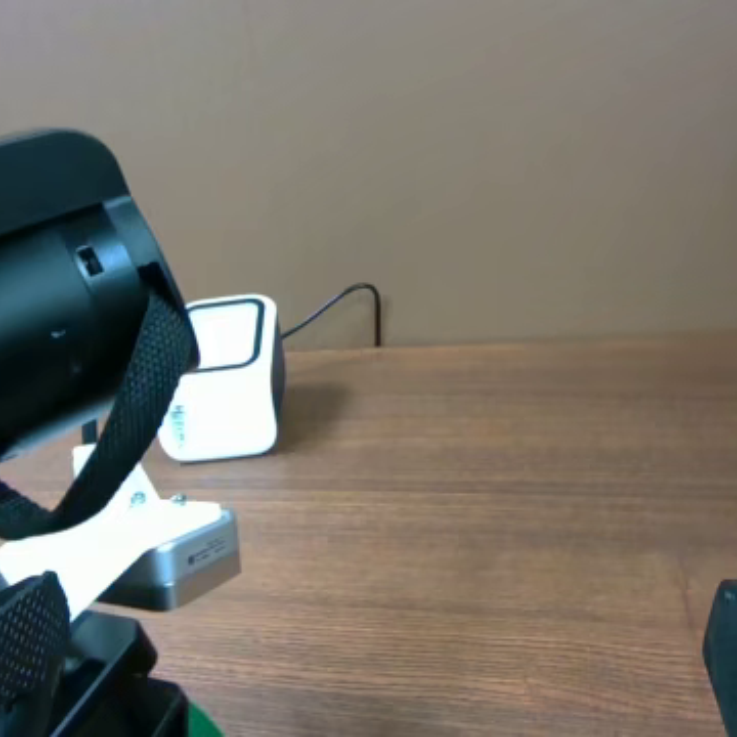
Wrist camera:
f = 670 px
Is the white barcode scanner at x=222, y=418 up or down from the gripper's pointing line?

down

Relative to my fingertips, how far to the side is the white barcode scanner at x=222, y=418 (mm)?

122 millimeters left

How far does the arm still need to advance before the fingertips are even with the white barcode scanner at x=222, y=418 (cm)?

35.2 centimeters

